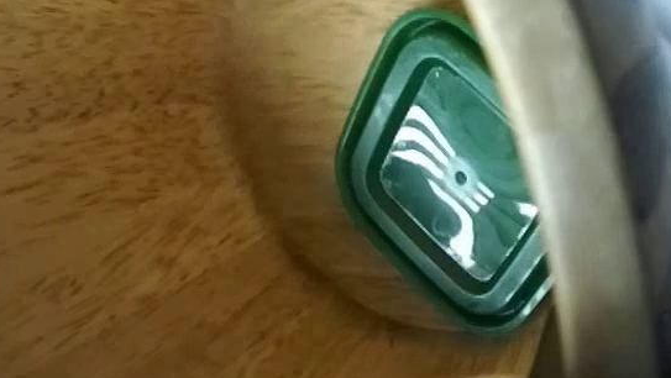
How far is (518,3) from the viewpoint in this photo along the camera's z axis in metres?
0.104

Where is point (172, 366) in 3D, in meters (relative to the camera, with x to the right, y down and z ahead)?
(-0.046, 0.051, 0.267)

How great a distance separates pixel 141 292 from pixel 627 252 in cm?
19.6

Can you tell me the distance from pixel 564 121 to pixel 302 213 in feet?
0.663

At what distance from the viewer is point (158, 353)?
0.882 ft

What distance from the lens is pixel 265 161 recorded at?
0.310m

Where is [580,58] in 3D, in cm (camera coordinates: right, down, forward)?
(2.8, -1.5, 10.4)

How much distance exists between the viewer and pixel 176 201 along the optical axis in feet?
0.979

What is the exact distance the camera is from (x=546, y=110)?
0.348ft

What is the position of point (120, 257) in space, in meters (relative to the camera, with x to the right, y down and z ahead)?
(-0.063, 0.021, 0.281)

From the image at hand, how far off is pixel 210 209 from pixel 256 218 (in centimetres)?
1.5

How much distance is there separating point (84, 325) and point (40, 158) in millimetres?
51

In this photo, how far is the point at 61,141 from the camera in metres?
0.285

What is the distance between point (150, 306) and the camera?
0.277 meters

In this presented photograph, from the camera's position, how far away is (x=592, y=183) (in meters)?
0.107

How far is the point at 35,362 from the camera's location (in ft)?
0.834

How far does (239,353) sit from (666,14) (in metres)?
0.319
